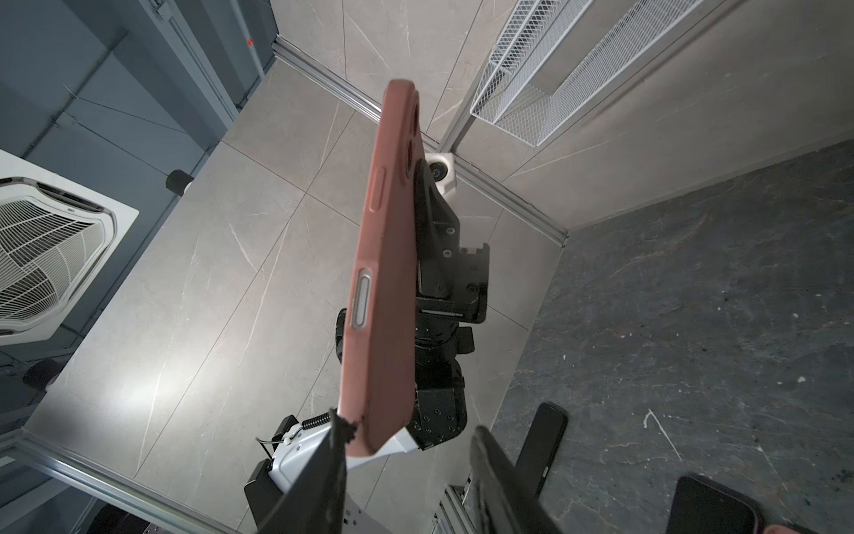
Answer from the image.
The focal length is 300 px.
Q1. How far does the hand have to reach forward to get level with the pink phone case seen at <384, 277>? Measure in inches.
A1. 1.5 in

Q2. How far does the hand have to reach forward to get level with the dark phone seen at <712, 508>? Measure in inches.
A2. 4.3 in

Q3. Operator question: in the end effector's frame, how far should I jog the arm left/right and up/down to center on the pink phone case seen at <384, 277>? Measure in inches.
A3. 0.3 in left / 1.3 in up

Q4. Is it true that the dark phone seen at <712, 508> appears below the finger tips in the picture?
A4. yes

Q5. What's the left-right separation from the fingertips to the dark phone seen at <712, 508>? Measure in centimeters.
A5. 32.1 cm right

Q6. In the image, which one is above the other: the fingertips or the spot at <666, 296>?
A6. the spot at <666, 296>

